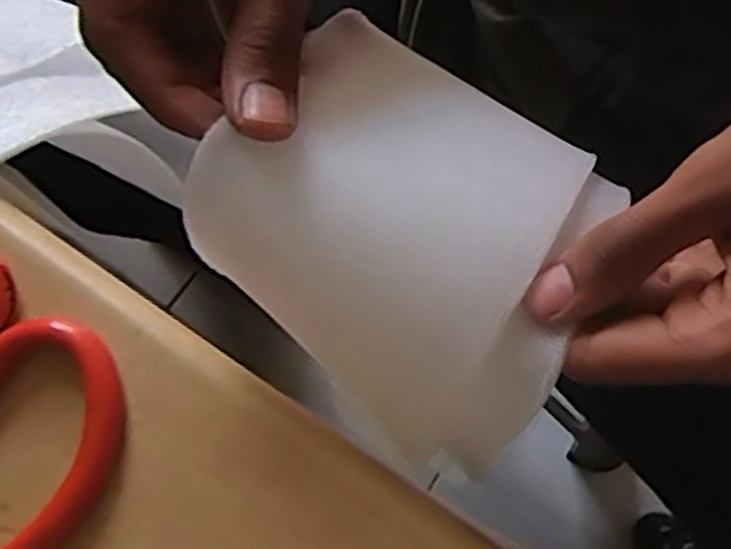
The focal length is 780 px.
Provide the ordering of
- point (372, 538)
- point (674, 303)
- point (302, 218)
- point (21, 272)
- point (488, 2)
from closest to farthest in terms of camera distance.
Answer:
point (674, 303)
point (302, 218)
point (372, 538)
point (21, 272)
point (488, 2)

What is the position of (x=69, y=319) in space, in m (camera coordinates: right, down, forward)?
(-0.090, 0.012, 0.272)

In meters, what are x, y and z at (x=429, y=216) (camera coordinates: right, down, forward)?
(0.018, -0.016, 0.213)

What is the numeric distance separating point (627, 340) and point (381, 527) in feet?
0.332

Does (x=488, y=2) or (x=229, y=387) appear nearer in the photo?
(x=229, y=387)

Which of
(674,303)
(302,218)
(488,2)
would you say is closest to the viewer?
(674,303)

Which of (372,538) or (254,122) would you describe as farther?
(372,538)

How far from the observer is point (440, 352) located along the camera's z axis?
0.209 m

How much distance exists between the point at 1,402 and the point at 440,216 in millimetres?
149

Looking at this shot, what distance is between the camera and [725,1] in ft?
0.786

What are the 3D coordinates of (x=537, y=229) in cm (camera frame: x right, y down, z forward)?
(4.7, -1.2, 20.7)

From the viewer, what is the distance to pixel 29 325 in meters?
0.270

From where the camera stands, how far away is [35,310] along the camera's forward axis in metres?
0.273

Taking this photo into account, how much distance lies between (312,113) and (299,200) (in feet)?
0.080

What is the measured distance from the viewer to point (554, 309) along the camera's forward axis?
203 millimetres

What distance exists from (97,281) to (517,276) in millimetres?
146

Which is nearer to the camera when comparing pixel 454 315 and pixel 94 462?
pixel 454 315

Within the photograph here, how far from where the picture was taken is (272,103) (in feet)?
0.681

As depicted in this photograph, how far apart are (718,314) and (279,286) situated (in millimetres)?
116

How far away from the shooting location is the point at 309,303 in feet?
0.719

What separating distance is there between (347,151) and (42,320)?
0.392 feet

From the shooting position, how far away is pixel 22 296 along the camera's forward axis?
0.897 ft

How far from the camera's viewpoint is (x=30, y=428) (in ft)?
0.881
